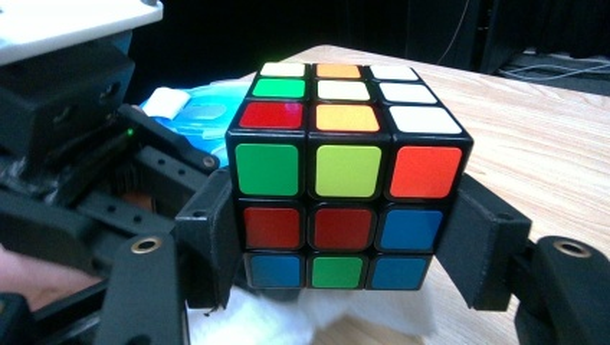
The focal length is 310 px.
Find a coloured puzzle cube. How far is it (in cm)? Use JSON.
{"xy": [350, 144], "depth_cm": 7.5}
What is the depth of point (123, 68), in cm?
10.7
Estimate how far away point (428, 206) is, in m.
0.08
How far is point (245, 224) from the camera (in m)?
0.09
